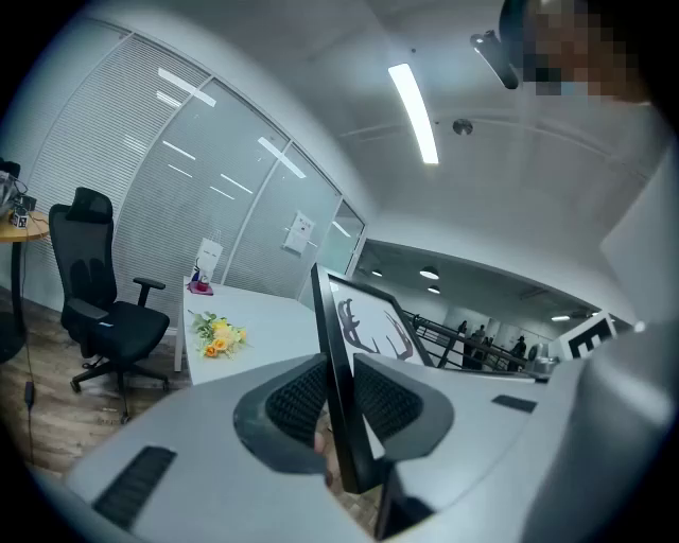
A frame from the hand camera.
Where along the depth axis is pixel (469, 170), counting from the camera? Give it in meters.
Pixel (469, 170) appears at a camera distance of 1.97 m.
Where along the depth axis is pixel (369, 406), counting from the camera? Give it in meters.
Pixel (369, 406) appears at a camera distance of 0.08 m.
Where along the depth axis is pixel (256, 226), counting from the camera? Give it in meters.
Pixel (256, 226) appears at a camera distance of 1.56 m.
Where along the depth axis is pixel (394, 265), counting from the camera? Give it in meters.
Pixel (394, 265) appears at a camera distance of 6.45 m.
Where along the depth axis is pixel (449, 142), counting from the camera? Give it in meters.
Pixel (449, 142) appears at a camera distance of 1.70 m.
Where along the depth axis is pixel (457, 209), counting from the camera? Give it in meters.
Pixel (457, 209) appears at a camera distance of 2.34 m.
